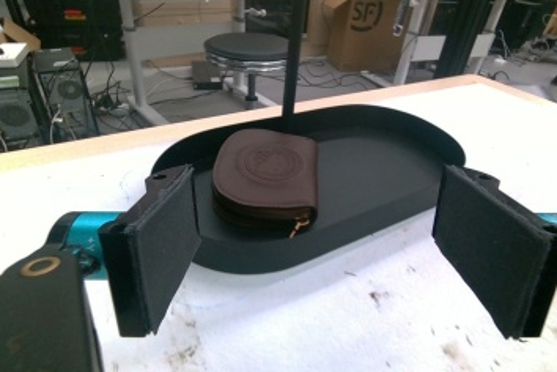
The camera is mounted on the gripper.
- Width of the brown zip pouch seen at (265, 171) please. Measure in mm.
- Approximately 84mm.
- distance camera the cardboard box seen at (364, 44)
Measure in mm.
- Approximately 2417mm.
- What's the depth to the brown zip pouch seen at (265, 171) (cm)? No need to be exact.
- Approximately 29cm.
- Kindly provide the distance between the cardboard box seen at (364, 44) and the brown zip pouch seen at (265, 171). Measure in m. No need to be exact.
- Approximately 2.41m.
